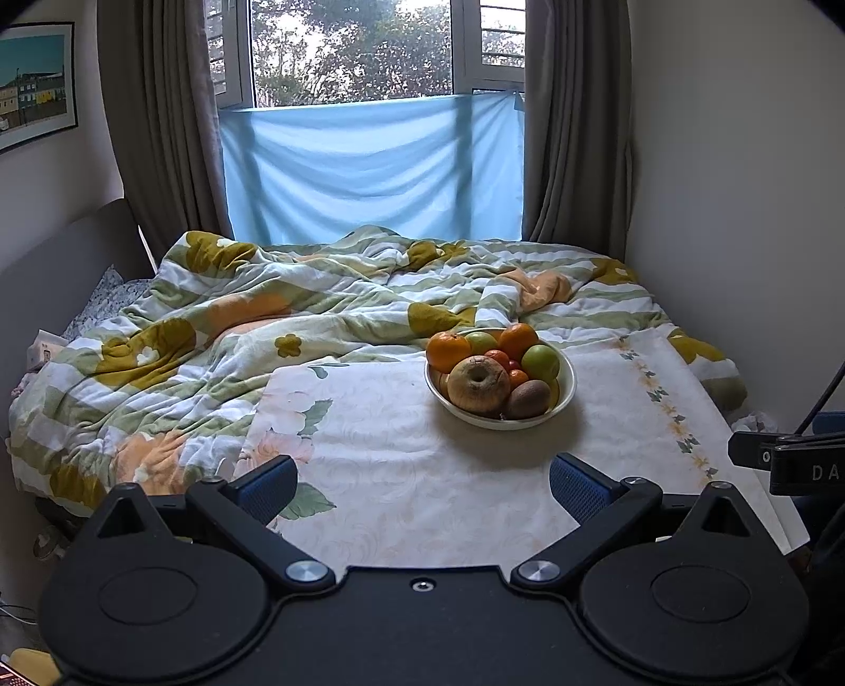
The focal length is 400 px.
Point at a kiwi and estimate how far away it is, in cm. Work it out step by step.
Pixel: (529, 399)
Edge pixels: (526, 382), (526, 418)
Span in pixels = 418 - 382 = 36 px
Actual span ≈ 4.1 cm
Depth = focal length · actual span / span in pixels = 400 · 4.1 / 36 = 45.6 cm
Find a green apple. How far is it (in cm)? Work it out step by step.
Pixel: (541, 363)
Edge pixels: (523, 355), (559, 371)
Span in pixels = √((559 - 523)² + (371 - 355)²) = 39 px
Actual span ≈ 5.2 cm
Depth = focal length · actual span / span in pixels = 400 · 5.2 / 39 = 53.3 cm
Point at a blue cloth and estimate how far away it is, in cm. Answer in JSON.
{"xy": [421, 168], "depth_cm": 149.7}
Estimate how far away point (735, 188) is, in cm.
74.2
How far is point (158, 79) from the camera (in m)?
0.94
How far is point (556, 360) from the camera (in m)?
0.49
